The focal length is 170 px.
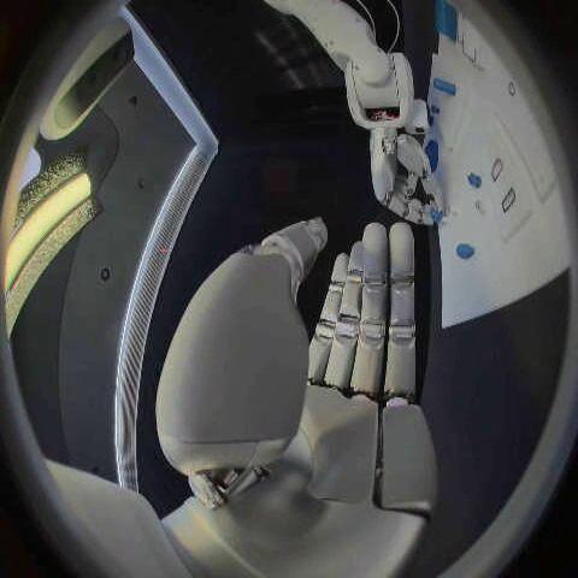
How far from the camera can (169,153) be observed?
0.95 meters

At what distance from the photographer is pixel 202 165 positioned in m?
1.18

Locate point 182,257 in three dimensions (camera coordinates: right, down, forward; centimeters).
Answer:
(-74.5, -17.6, 95.9)

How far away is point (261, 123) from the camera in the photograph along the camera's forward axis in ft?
3.50

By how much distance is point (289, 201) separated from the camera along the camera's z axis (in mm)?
761

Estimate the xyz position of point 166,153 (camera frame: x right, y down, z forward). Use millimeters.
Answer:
(-1040, -905, 937)

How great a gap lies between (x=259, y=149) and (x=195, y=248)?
2.273ft

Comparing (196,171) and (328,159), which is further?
(196,171)

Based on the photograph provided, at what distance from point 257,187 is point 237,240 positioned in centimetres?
28.9

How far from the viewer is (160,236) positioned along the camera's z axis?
0.98 metres

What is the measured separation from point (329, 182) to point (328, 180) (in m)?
0.02

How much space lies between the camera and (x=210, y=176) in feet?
3.69

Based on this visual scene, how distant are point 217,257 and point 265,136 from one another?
810mm

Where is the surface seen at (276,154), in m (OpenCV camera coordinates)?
(-0.098, -0.680, 0.897)

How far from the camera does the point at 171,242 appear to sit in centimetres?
103.4

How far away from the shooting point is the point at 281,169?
84.6 cm

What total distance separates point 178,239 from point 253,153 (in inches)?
29.38

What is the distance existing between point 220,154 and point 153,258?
890 mm

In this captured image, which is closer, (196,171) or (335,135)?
(335,135)

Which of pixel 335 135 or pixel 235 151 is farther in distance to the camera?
pixel 235 151

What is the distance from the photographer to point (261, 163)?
921mm
